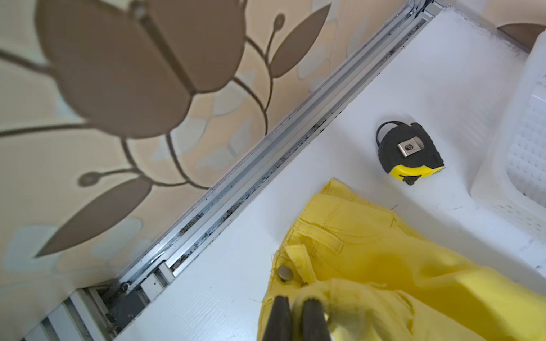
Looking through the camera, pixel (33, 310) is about 29.4 cm away.
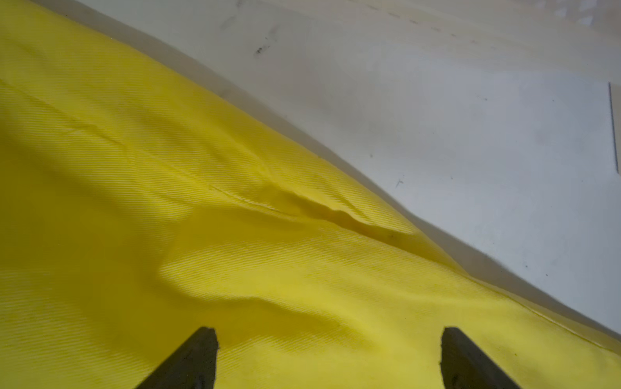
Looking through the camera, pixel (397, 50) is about 17.5 cm away.
